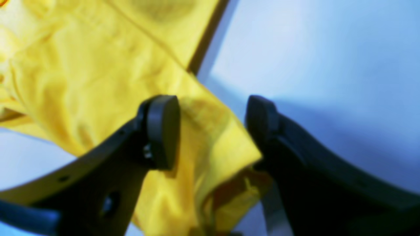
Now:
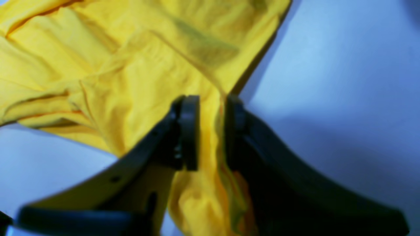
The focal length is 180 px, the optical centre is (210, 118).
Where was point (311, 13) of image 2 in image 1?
out of view
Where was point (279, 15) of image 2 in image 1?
out of view
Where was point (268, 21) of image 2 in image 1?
out of view
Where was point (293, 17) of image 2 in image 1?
out of view
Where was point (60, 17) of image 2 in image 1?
out of view
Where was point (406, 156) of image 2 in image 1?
[394, 107]
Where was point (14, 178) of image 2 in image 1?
out of view
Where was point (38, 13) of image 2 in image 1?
out of view
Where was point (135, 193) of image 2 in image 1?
on the gripper
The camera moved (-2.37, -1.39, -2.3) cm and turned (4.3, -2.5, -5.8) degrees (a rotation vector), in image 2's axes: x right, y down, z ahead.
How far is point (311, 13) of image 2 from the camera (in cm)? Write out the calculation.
Same point in image 1: out of view, so can't triangulate
Depth by eye ≈ 15.2 cm
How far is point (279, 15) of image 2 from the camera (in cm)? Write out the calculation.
Same point in image 1: out of view, so can't triangulate
Depth by eye ≈ 15.5 cm
